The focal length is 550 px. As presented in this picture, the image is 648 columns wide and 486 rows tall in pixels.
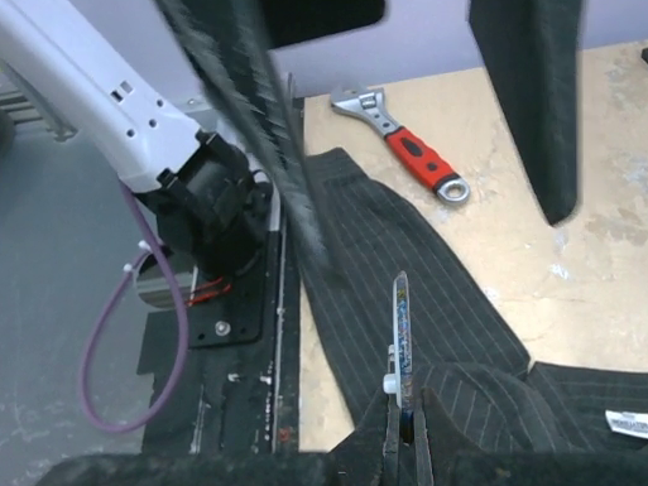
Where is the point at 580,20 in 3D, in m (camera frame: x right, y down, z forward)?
(0.057, -0.049, 0.115)

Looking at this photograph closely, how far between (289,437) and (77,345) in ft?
0.80

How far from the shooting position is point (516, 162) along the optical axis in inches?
22.76

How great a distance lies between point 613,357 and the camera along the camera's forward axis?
0.42 meters

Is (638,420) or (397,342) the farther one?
(638,420)

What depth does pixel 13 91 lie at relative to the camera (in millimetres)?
856

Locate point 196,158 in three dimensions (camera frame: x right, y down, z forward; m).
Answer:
(-0.103, -0.070, 0.481)

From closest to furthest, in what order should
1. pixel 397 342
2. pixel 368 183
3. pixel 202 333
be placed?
pixel 397 342, pixel 202 333, pixel 368 183

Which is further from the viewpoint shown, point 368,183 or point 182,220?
point 368,183

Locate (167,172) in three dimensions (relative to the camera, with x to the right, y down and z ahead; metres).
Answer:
(-0.122, -0.056, 0.464)

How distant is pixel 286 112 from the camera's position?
0.396 feet

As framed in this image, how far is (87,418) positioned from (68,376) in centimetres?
5.5

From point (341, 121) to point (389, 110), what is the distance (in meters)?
0.06

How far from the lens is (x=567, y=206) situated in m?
0.13

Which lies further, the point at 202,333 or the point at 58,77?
the point at 202,333

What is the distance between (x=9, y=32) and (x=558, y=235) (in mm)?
464

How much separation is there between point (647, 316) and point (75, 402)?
519 millimetres

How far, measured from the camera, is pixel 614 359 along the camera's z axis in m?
0.42

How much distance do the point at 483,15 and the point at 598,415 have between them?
0.36 meters

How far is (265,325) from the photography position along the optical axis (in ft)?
1.75

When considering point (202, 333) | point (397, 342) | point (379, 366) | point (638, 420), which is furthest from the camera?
point (202, 333)

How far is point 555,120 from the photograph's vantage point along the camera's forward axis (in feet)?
0.40

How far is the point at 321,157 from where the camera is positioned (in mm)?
637
